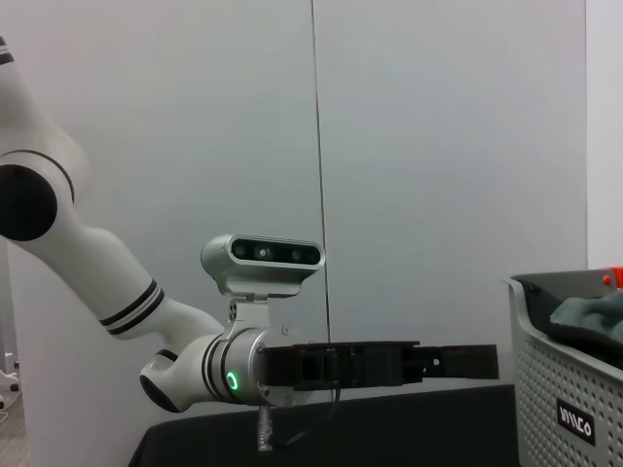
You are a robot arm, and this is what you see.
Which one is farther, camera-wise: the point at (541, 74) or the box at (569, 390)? the point at (541, 74)
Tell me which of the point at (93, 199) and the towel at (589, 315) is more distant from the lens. the point at (93, 199)
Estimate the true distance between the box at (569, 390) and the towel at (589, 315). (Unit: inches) about 2.6 in
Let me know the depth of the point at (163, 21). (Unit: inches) about 31.8 in
